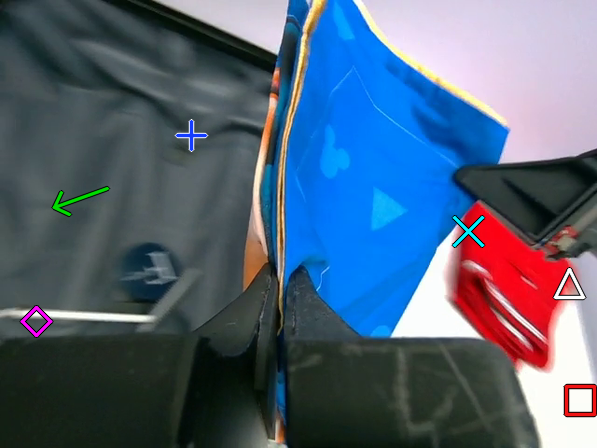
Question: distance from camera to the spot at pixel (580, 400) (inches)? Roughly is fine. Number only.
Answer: 2

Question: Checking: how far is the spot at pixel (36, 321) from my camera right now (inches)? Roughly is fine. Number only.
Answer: 14

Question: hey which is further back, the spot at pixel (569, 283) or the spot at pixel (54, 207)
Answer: spot at pixel (569, 283)

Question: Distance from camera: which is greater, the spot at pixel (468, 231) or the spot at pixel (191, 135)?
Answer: spot at pixel (468, 231)

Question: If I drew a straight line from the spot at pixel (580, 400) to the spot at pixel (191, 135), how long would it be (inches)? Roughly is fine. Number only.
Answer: 20

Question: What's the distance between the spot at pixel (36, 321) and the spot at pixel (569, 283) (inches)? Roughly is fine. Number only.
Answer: 36

